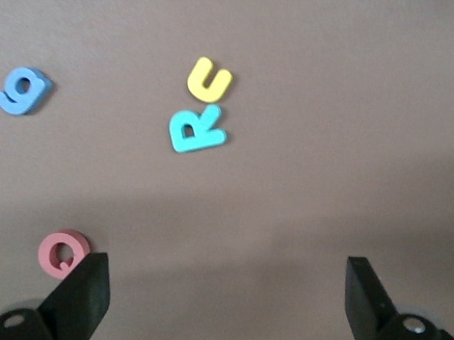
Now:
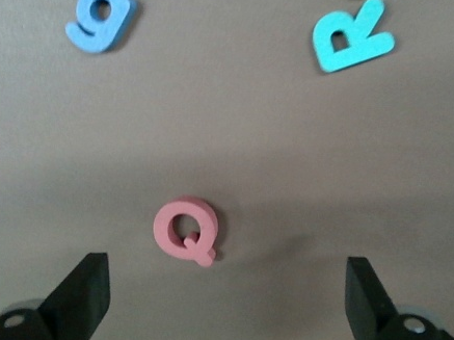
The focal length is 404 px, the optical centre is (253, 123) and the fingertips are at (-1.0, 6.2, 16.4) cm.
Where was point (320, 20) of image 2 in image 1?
[175, 114]
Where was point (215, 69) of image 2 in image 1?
[101, 138]
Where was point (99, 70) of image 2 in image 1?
[17, 127]
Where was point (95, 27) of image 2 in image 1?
[17, 97]
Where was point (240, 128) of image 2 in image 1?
[114, 183]
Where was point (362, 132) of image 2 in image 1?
[201, 197]
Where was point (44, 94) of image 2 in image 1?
out of view
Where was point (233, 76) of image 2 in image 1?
[112, 145]
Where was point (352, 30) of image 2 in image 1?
[197, 125]
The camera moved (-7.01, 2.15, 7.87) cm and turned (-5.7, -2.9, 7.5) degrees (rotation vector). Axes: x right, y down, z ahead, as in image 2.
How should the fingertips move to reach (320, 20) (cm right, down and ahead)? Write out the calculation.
In image 1: (175, 114)
Lens distortion: small
Corrected for the turn = (175, 114) rotated by (5.7, 2.9, -7.5) degrees = (192, 83)
Parallax in x = 192 - 320 = -128 px
Pixels from centre = 192 - 253 = -61 px
Depth = (focal length · move right - pixels from centre · move ahead) / parallax = (404 · (-7.01) - (-61) · 7.87) / (-128) = (-2832.04 - (-480.07)) / (-128) = -2351.97 / (-128) = 18.4 cm
Right of the camera = (x - centre x) · depth / focal length = (320 - 253) · 18.4 / 404 = 3.1 cm
Down from the camera = (y - centre y) · depth / focal length = (20 - 123) · 18.4 / 404 = -4.7 cm
Offset = (right, down, depth) - fingertips = (3.1, -4.7, 18.4) - (-1.0, 6.2, 16.4) = (4.1, -10.9, 2.0) cm
Would closing now pinch that exact spot? no
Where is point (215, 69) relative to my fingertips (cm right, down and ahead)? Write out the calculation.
In image 1: (101, 138)
Lens distortion: small
Corrected for the turn = (101, 138) rotated by (5.7, 2.9, -7.5) degrees = (125, 116)
Parallax in x = 125 - 215 = -90 px
Pixels from centre = 125 - 253 = -128 px
Depth = (focal length · move right - pixels from centre · move ahead) / parallax = (404 · (-7.01) - (-128) · 7.87) / (-90) = (-2832.04 - (-1007.36)) / (-90) = -1824.68 / (-90) = 20.3 cm
Right of the camera = (x - centre x) · depth / focal length = (215 - 253) · 20.3 / 404 = -1.9 cm
Down from the camera = (y - centre y) · depth / focal length = (69 - 123) · 20.3 / 404 = -2.7 cm
Offset = (right, down, depth) - fingertips = (-1.9, -2.7, 20.3) - (-1.0, 6.2, 16.4) = (-0.9, -8.9, 3.9) cm
Would closing now pinch that exact spot? no
